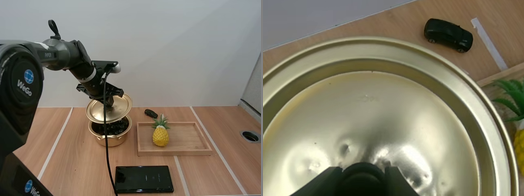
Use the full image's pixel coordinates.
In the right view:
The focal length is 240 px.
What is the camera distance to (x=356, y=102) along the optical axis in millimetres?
156

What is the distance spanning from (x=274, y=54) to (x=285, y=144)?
191mm

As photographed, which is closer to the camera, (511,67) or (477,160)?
(477,160)

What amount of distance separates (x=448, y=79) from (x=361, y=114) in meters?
0.061

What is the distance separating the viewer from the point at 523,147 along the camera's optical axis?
0.257 m

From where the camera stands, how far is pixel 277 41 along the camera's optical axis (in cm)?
30.5

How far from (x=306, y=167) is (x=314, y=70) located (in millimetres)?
62

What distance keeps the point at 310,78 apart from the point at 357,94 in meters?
0.032

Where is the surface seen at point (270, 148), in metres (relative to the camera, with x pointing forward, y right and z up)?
(0.147, -0.079, -0.032)

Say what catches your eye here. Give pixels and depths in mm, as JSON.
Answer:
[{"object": "lid", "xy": [373, 111], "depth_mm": 156}]

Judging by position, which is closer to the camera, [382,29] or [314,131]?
[314,131]

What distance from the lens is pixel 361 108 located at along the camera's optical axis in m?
0.156

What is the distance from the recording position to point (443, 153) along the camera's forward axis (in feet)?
0.503

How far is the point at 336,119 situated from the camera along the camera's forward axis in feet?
0.505

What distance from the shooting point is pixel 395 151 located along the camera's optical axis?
153 mm

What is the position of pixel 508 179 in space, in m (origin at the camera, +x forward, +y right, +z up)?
(0.143, 0.071, -0.051)

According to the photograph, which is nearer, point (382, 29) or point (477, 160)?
point (477, 160)

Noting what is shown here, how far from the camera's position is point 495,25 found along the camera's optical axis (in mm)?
358
